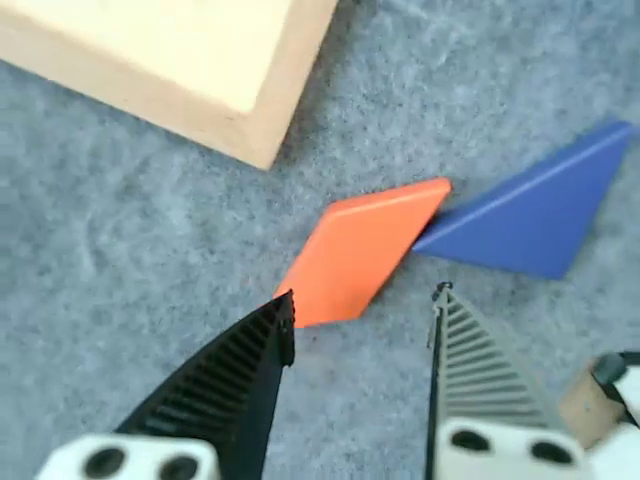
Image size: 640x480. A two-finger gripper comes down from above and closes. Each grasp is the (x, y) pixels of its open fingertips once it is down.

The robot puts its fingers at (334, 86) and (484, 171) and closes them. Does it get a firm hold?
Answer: No

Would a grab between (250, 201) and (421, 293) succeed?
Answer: Yes

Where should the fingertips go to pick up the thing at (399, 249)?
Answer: [[265, 306], [470, 141]]

